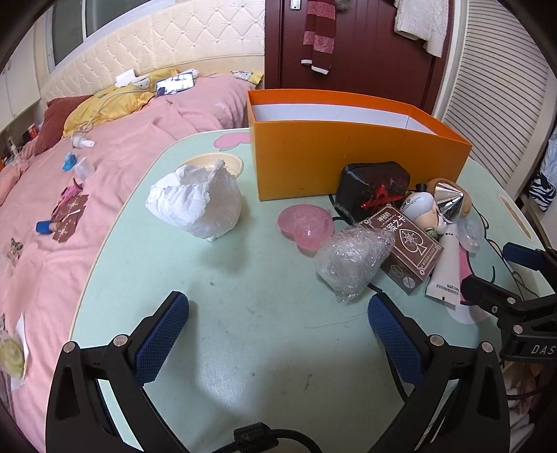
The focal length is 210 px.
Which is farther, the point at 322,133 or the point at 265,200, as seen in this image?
the point at 265,200

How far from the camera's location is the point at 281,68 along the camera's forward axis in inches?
27.63

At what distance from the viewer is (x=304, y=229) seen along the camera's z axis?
140 mm

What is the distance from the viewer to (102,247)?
139 mm

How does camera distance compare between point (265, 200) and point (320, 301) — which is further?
point (265, 200)

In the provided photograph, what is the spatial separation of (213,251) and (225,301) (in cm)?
3.8

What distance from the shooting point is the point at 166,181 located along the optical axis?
9.9 cm

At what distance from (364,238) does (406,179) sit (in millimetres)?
84

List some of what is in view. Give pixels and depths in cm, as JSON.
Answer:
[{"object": "mint-green table", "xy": [261, 348], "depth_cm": 9.9}, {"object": "brown card box", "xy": [407, 247], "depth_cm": 11.4}, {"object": "pink heart case", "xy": [306, 227], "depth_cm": 14.0}, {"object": "empty orange box", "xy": [348, 153], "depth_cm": 14.5}, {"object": "crumpled white bag", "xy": [198, 202], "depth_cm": 10.1}]

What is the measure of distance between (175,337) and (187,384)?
0.088 feet

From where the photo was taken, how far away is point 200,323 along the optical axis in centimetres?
10.6

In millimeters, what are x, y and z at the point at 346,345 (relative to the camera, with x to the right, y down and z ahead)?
(37, 59, 98)

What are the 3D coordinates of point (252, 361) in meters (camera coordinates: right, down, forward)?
(-0.012, 0.064, 0.094)

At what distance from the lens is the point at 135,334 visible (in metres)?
0.07

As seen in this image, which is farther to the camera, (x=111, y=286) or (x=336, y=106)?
(x=336, y=106)

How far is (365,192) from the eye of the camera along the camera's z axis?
0.448 ft

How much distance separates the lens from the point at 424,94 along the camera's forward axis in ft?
2.12

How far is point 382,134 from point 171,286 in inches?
7.07
